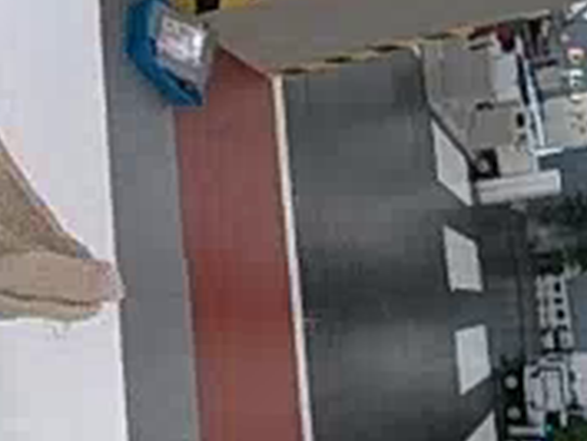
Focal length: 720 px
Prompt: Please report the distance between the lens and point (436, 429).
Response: Point (436, 429) sits about 5.242 m away.

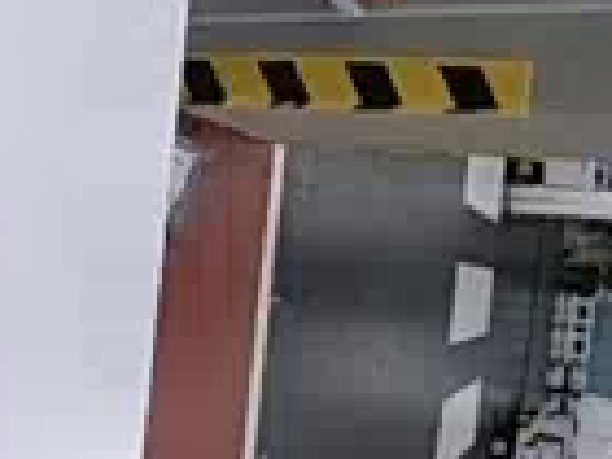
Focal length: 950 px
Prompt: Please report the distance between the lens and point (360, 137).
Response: Point (360, 137) sits about 2.493 m away.

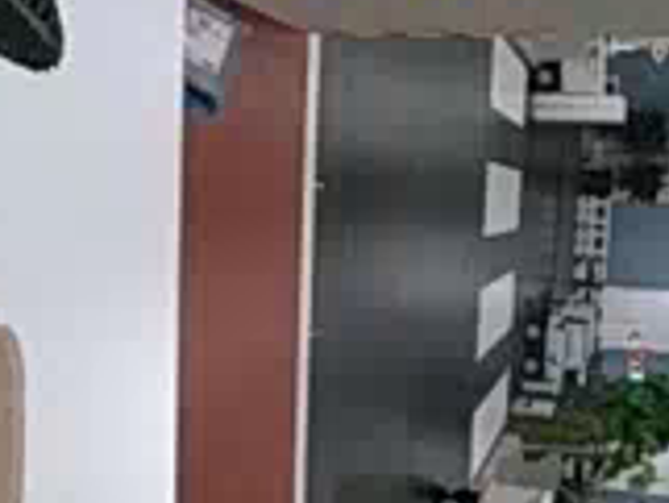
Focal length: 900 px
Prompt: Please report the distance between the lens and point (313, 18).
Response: Point (313, 18) sits about 2.578 m away.

